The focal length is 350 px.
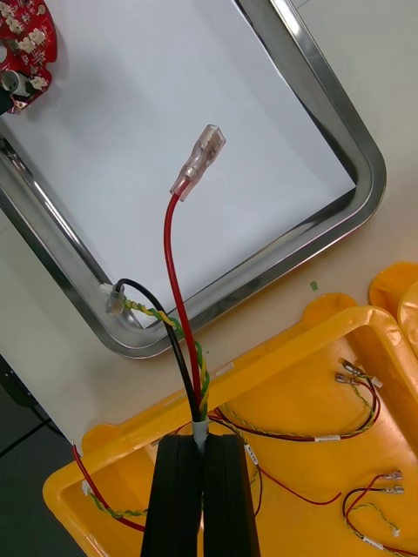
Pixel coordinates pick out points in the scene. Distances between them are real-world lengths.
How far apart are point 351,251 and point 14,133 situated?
30.0cm

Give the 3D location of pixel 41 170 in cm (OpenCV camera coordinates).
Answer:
(-13.6, -9.2, 28.9)

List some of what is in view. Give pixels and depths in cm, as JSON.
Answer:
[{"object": "circuit board", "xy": [23, 39], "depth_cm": 25.9}]

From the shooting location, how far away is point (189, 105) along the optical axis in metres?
0.270

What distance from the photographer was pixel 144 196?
0.287 m

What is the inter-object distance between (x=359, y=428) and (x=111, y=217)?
29.5cm

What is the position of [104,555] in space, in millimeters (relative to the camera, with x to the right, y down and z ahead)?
(-81, 233, 285)

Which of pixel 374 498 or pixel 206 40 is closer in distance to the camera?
pixel 206 40

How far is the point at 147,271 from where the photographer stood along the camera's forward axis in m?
0.299

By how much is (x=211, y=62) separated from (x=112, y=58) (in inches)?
3.06

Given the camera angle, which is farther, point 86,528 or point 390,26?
point 86,528

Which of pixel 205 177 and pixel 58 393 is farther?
pixel 58 393

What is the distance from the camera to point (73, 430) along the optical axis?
1.118ft

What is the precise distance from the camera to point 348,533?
0.339 m

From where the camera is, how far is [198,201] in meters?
0.284

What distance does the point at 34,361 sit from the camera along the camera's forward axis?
12.96 inches

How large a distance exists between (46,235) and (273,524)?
35.2cm

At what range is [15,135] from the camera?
0.285 meters
